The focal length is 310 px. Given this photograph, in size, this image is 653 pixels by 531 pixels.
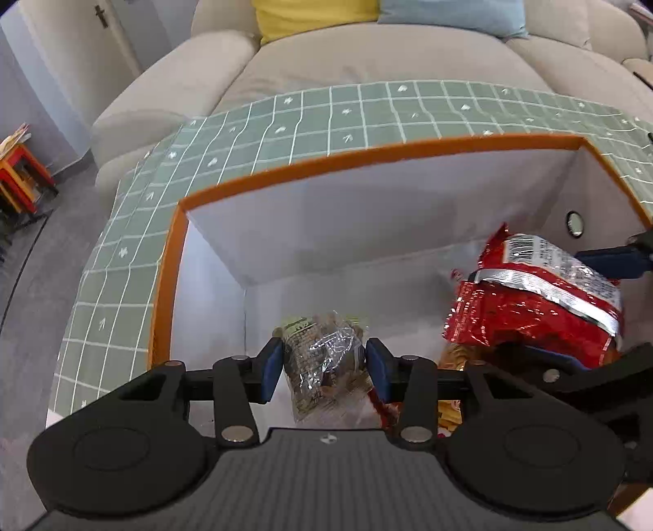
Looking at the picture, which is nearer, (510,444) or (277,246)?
(510,444)

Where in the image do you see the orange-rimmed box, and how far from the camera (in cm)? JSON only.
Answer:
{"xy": [172, 262], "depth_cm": 15.2}

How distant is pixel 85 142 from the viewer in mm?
1416

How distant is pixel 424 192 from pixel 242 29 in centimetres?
100.0

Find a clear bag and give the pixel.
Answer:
(323, 360)

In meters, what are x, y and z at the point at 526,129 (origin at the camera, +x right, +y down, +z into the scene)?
(0.283, -0.205, 0.330)

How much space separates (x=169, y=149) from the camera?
17.29 inches

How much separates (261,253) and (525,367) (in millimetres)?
191

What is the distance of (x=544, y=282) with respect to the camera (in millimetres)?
126

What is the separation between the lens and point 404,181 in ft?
0.595

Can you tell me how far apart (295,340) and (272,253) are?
4.11 inches

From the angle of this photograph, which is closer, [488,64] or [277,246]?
[277,246]

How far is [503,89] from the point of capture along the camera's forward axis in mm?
396

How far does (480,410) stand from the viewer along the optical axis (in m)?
0.064

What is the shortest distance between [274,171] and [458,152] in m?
0.111

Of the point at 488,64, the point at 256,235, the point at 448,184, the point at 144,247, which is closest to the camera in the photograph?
the point at 448,184

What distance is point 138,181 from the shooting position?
16.10 inches

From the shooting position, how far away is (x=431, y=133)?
1.130 ft

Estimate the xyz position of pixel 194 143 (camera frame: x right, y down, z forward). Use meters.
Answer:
(-0.217, -0.211, 0.432)
